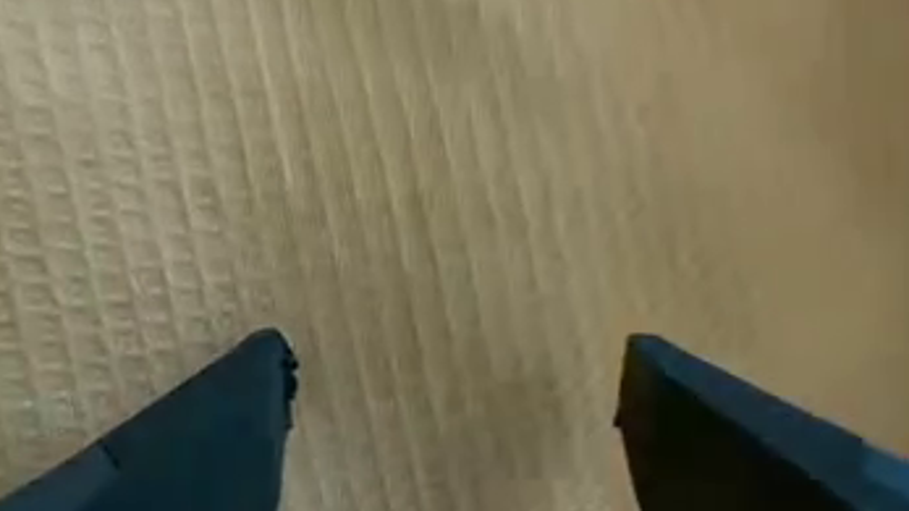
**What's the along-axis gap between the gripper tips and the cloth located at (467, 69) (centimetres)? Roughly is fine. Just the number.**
3

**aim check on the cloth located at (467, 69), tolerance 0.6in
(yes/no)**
No

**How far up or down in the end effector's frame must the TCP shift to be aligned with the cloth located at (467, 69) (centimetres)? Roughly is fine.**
up: 4

